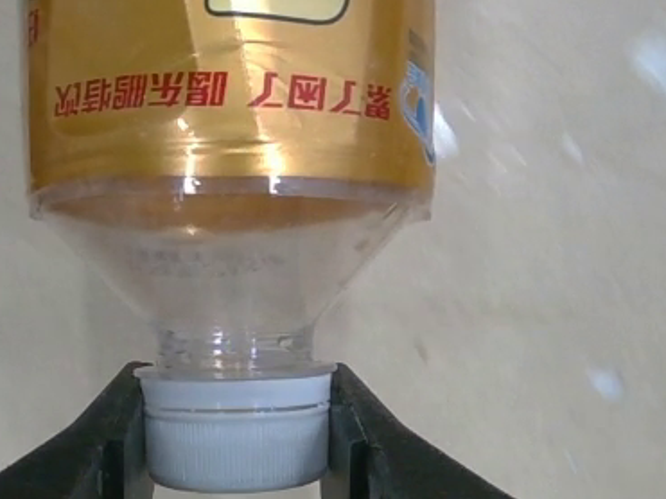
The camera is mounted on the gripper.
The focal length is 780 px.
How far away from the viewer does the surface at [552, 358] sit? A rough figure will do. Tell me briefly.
Somewhere near 8 inches.
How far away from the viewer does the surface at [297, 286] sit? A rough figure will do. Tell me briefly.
Somewhere near 5 inches.
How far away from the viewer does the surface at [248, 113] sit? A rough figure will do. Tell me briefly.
Somewhere near 4 inches.
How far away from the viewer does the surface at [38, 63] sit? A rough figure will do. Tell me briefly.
Somewhere near 4 inches.
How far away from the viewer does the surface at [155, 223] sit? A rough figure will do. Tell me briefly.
Somewhere near 4 inches.
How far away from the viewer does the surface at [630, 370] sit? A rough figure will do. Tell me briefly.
Somewhere near 9 inches.
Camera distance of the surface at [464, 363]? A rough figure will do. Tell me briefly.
Approximately 8 inches.
